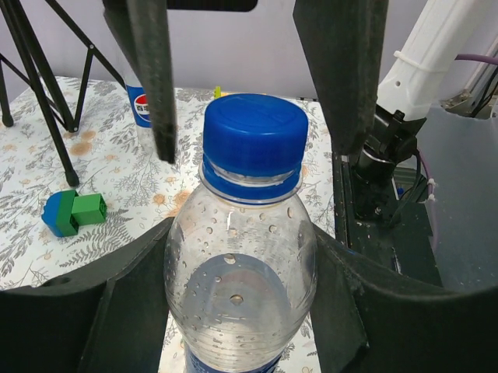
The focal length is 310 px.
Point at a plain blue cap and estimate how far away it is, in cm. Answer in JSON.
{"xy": [254, 132], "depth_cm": 7.5}
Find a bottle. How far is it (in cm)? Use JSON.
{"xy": [241, 266], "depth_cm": 9.5}
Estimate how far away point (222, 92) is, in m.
0.744
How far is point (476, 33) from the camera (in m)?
0.578
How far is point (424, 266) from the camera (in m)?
0.420
